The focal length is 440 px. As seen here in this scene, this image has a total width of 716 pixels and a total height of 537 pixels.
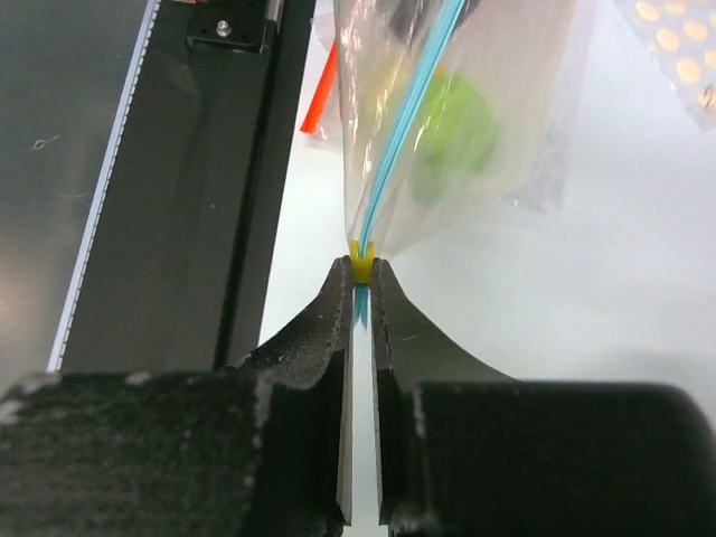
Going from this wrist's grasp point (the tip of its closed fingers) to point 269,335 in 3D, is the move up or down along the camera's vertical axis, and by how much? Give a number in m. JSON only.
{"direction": "down", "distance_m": 0.070}

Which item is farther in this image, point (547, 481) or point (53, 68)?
point (53, 68)

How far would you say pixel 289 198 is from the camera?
0.416m

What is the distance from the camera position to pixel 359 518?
33.4cm

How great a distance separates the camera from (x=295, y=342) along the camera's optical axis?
104 millimetres

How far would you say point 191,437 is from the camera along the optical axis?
4.0cm

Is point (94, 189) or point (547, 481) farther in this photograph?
point (94, 189)

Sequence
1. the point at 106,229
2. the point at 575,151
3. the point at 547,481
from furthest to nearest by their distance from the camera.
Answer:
1. the point at 575,151
2. the point at 106,229
3. the point at 547,481

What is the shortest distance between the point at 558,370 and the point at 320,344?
0.341 metres

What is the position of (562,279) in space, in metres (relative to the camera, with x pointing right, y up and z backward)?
(0.178, -0.044, -0.411)

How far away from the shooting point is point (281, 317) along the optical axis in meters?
0.380

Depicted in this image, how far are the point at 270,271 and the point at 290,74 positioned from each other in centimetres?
20.3

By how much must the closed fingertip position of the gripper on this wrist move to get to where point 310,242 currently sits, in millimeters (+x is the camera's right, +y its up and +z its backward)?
(-51, 8, -255)

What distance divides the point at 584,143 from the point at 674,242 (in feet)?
0.425

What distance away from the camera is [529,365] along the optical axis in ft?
1.253

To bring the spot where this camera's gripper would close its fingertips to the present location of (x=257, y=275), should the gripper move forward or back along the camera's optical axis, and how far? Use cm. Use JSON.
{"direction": "forward", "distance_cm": 23.9}

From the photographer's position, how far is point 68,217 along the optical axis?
0.381 metres

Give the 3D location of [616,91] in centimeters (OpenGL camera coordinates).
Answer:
(26.5, 14.6, -48.9)

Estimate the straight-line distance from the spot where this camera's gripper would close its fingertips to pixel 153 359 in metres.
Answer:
0.281

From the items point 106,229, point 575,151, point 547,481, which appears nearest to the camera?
point 547,481

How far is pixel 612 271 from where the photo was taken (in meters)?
0.417

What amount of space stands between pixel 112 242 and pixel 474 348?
32.3 centimetres

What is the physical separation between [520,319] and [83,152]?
1.372 ft

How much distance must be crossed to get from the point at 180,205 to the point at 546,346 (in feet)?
1.133

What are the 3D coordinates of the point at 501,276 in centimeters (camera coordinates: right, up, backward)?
(12.1, -4.1, -40.8)

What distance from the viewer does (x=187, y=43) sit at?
1.490 ft

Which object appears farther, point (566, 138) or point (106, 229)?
point (566, 138)
